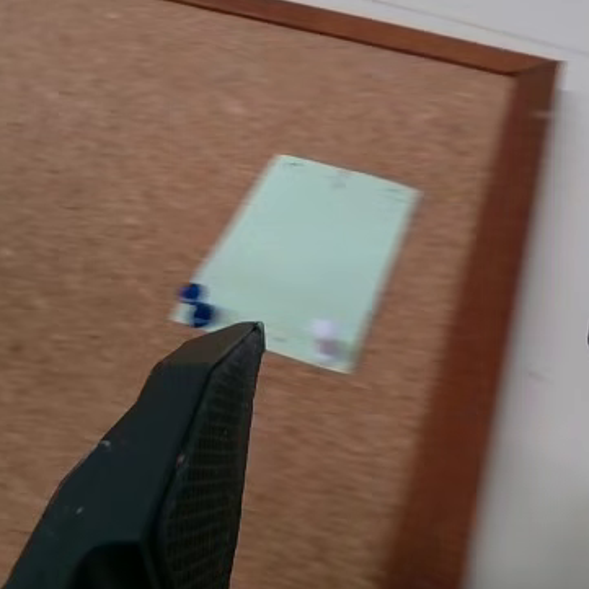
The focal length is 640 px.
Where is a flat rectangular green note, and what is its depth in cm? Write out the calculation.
Position in the image: (302, 256)
Opposite edges: (227, 231), (382, 286)
Apparent size = √((382 − 227)² + (286 − 231)²) = 164 px
Actual size ≈ 5.1 cm
Depth = focal length × actual size ÷ apparent size = 640 × 5.1 ÷ 164 = 19.9 cm
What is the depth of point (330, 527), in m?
0.14
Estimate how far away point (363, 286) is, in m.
0.19
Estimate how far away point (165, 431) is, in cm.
6.9
